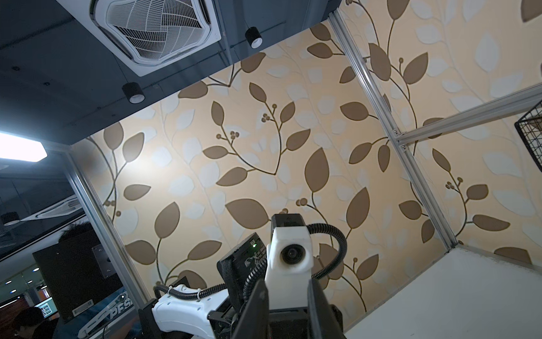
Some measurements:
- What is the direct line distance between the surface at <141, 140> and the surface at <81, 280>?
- That's roughly 47.2 cm.
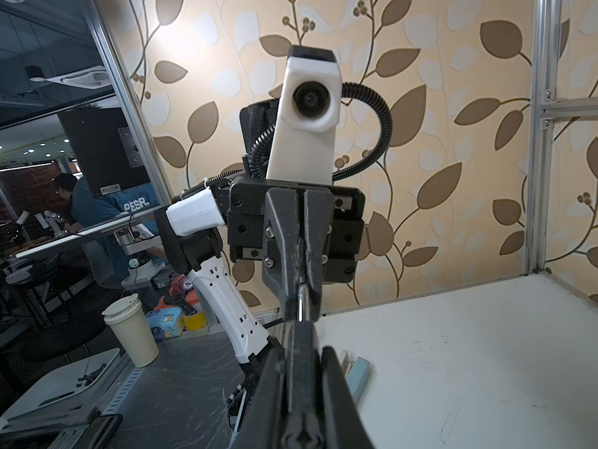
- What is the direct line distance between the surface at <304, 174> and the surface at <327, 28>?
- That's roughly 58.4 cm.
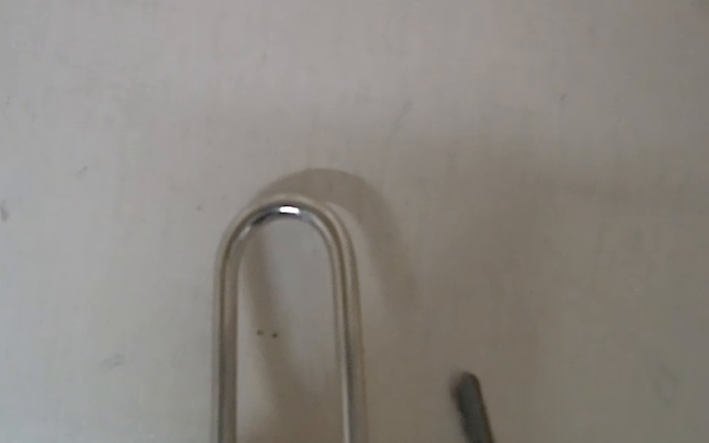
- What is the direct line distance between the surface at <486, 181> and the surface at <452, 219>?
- That's roughly 0.9 cm.
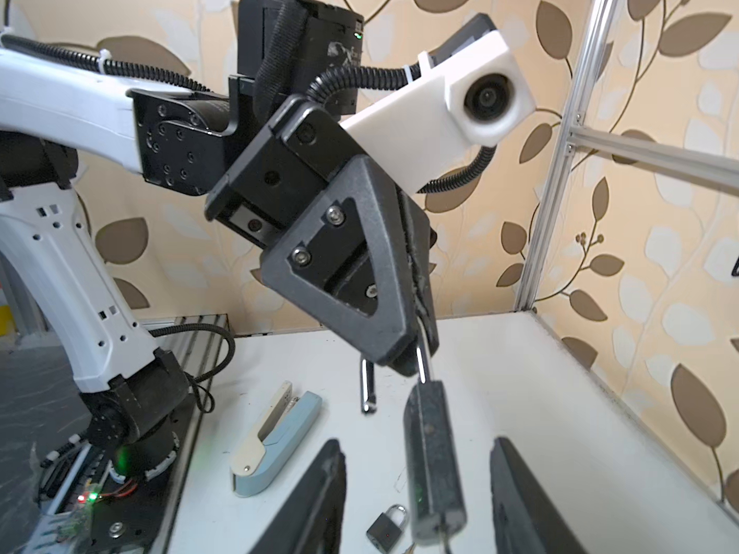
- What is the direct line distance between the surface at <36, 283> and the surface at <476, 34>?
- That's roughly 43.4 cm.
